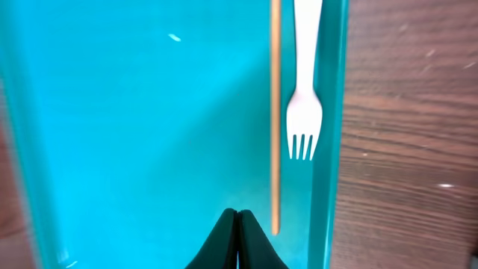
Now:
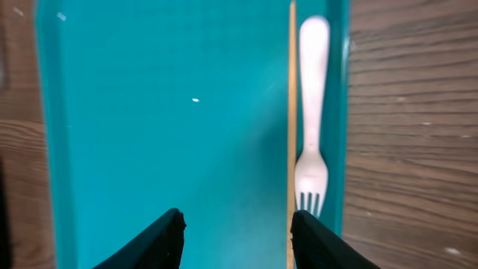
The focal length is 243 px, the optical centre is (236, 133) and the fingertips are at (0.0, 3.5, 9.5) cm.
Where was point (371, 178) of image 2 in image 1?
[368, 117]
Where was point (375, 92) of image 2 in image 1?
[376, 21]
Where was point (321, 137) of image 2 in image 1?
[316, 75]
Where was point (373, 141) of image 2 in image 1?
[372, 77]
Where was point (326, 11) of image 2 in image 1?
out of view
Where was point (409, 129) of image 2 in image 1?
[410, 61]
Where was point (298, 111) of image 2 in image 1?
[289, 46]
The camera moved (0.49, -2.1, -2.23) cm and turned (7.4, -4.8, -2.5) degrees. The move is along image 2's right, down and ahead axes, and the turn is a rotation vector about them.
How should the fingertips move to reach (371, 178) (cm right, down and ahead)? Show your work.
In image 1: (368, 117)
Lens distortion: small
With the camera's turn undone = (368, 117) rotated by (-7.4, 4.8, 2.5) degrees = (396, 155)
Parallax in x = 396 - 371 = 25 px
Pixels from centre = 396 - 236 = 160 px
Depth = (focal length * move right - pixels from centre * move ahead) / parallax = (243 * 0.49 - 160 * (-2.23)) / 25 = (119.07 - (-356.8)) / 25 = 475.87 / 25 = 19.0 cm
Right of the camera = (x - centre x) * depth / focal length = (371 - 236) * 19.0 / 243 = 10.6 cm
Down from the camera = (y - centre y) * depth / focal length = (178 - 133) * 19.0 / 243 = 3.5 cm
From the fingertips = (right, down, depth) - fingertips = (10.6, 3.5, 19.0) - (0.0, 3.5, 9.5) = (10.6, 0.0, 9.5) cm
Between the fingers? no
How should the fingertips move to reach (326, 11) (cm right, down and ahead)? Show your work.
In image 1: out of view, so can't triangulate
Depth ≈ 18.7 cm
Right of the camera = (x - centre x) * depth / focal length = (326 - 236) * 18.7 / 243 = 6.9 cm
Down from the camera = (y - centre y) * depth / focal length = (11 - 133) * 18.7 / 243 = -9.4 cm
From the fingertips = (right, down, depth) - fingertips = (6.9, -9.4, 18.7) - (0.0, 3.5, 9.5) = (6.9, -12.9, 9.2) cm
Between the fingers? no
